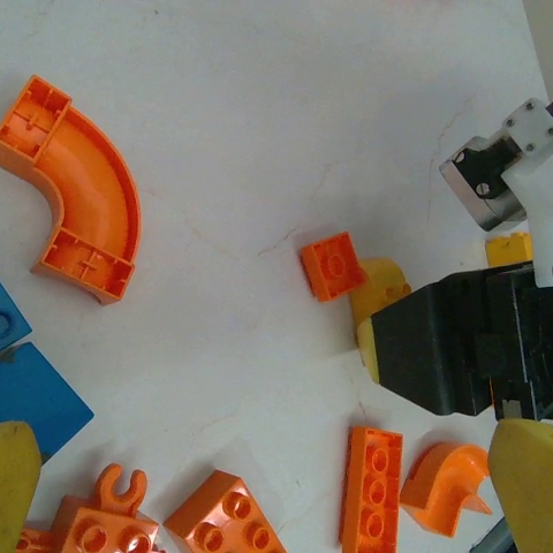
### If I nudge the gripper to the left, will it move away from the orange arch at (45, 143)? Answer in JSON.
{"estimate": false}

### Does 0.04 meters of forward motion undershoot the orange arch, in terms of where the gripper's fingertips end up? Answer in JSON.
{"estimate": true}

